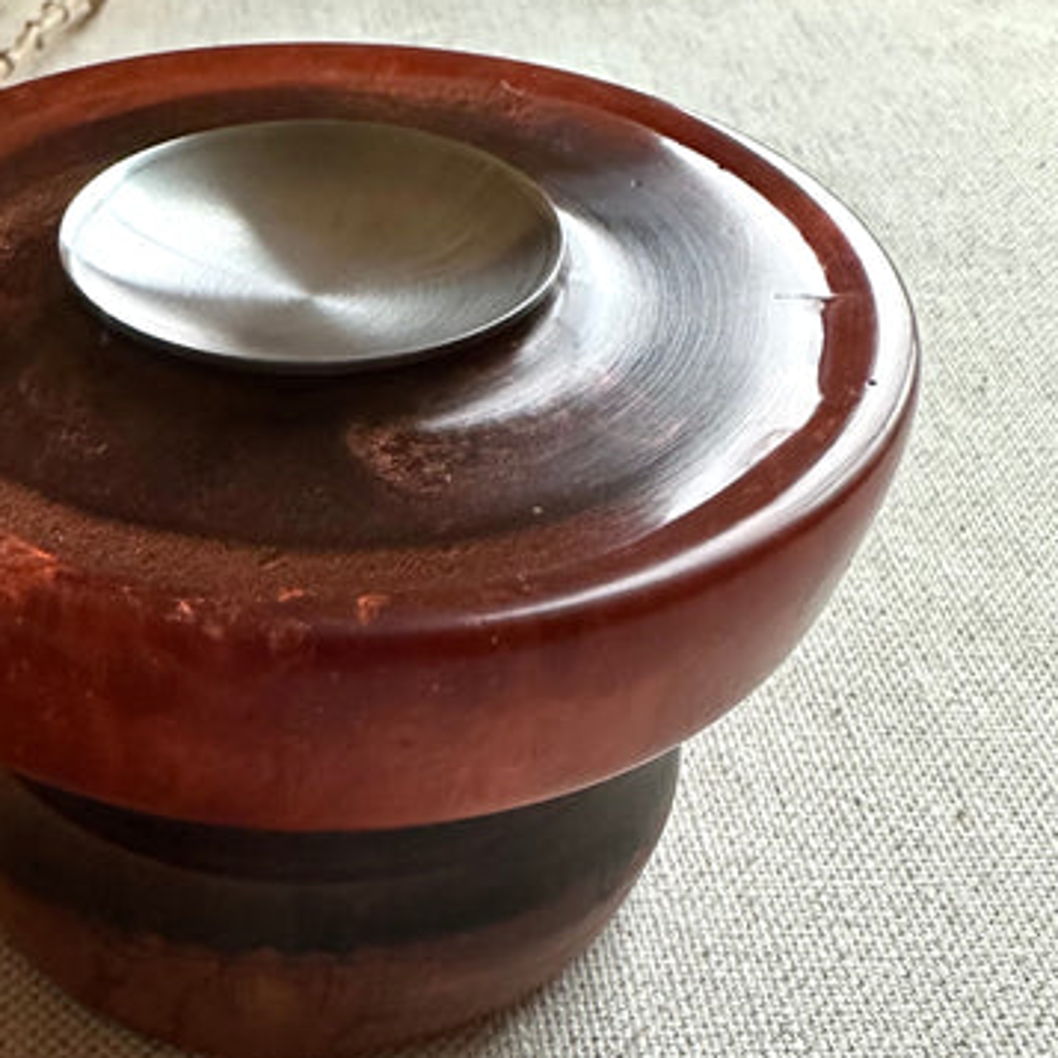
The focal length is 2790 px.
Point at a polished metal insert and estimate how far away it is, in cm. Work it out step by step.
Position in the image: (309, 244)
Edges: (60, 244), (558, 244)
Size in pixels = 558 - 60 = 498 px
True size ≈ 3.8 cm
Distance = focal length × true size / size in pixels = 2790 × 3.8 / 498 = 21.3 cm
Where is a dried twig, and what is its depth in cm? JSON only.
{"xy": [34, 37], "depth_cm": 36.3}
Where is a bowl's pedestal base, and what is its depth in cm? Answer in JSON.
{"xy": [297, 908], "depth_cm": 20.8}
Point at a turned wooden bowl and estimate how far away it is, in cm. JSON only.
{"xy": [321, 543], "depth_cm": 18.5}
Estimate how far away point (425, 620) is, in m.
0.178
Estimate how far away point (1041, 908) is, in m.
0.240
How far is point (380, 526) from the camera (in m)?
0.186
